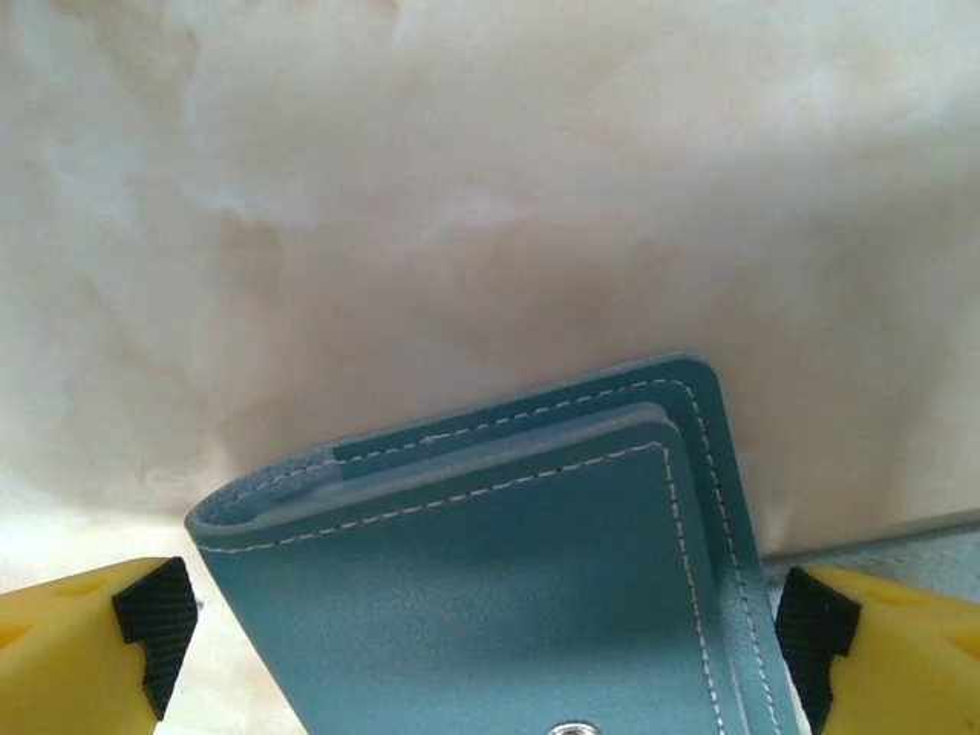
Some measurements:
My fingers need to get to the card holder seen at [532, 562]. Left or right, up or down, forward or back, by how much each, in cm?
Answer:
0.6 cm right, 1.2 cm up and 0.6 cm back
